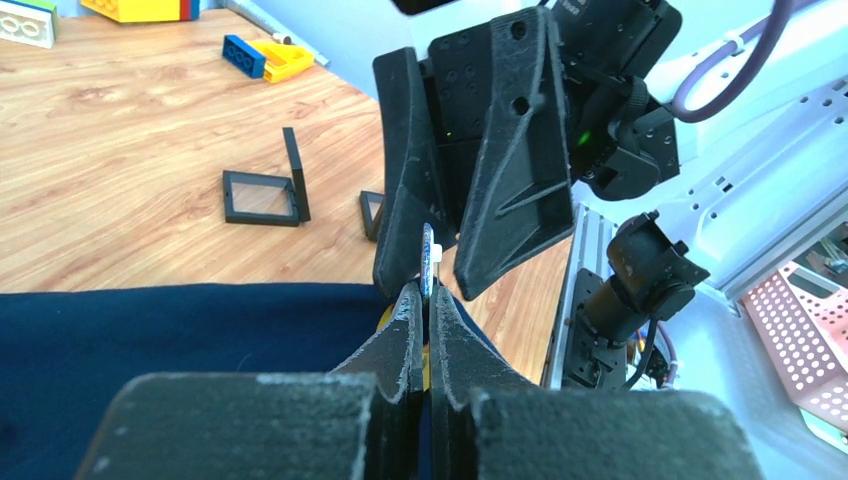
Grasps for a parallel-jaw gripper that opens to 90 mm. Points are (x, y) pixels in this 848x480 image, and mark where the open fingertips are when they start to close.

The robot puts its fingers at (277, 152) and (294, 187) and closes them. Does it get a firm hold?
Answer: No

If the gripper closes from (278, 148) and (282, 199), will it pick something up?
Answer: Yes

